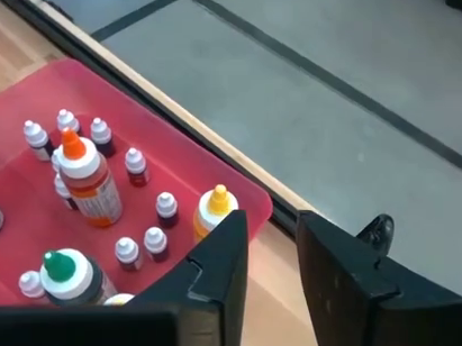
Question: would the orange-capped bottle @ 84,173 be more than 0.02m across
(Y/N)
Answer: Y

